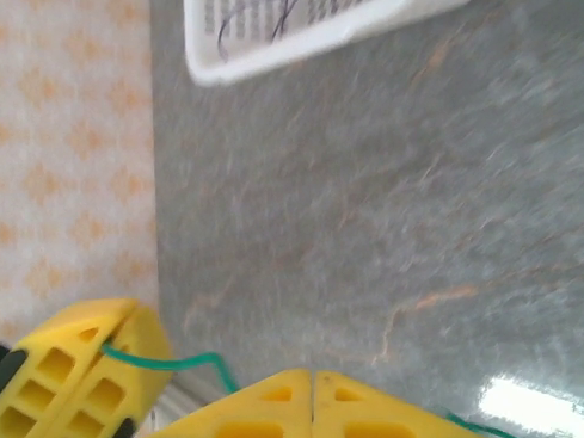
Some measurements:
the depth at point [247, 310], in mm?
551 mm
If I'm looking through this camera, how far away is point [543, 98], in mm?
270 mm
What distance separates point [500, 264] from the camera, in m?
0.297 m
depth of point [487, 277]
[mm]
304 mm
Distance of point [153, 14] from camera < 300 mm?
No
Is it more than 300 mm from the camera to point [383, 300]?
Yes
